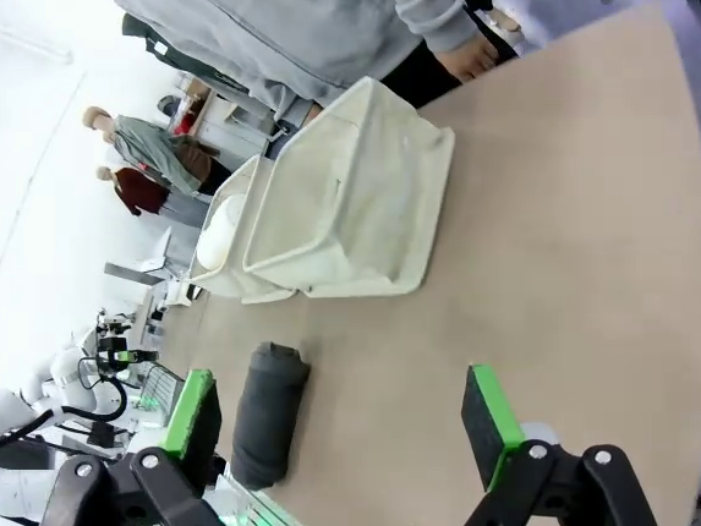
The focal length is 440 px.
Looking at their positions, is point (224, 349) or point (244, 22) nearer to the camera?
point (244, 22)

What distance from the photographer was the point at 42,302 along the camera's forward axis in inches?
152.24

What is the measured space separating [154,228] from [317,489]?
4809 millimetres

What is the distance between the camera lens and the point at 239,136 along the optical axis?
4.478 metres

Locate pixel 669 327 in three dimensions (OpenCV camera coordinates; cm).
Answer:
(22.1, 4.4, 24.9)

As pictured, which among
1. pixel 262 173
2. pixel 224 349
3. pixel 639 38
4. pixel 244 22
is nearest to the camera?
pixel 639 38

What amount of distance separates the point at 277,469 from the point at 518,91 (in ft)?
1.890

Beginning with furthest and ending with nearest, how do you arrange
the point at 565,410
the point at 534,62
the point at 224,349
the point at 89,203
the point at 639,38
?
the point at 89,203
the point at 224,349
the point at 534,62
the point at 639,38
the point at 565,410

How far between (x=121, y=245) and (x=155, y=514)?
5.059 metres

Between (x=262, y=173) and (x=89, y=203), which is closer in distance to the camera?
(x=262, y=173)

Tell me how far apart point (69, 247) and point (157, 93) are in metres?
2.197

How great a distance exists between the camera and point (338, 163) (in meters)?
0.700

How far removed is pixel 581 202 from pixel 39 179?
5.206 metres

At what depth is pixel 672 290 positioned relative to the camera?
0.255 metres

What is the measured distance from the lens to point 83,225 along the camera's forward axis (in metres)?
4.242

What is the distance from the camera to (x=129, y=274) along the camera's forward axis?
247.1cm

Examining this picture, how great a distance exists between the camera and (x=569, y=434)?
0.285 meters

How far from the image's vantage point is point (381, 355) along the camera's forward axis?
50.9cm

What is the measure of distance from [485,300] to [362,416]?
202 millimetres

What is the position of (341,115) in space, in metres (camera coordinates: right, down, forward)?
(-0.011, -0.196, 0.567)

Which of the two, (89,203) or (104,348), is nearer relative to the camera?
(104,348)

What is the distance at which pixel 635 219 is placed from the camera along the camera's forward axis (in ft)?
0.979

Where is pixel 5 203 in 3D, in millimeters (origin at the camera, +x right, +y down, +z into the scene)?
(-3716, -640, 3715)
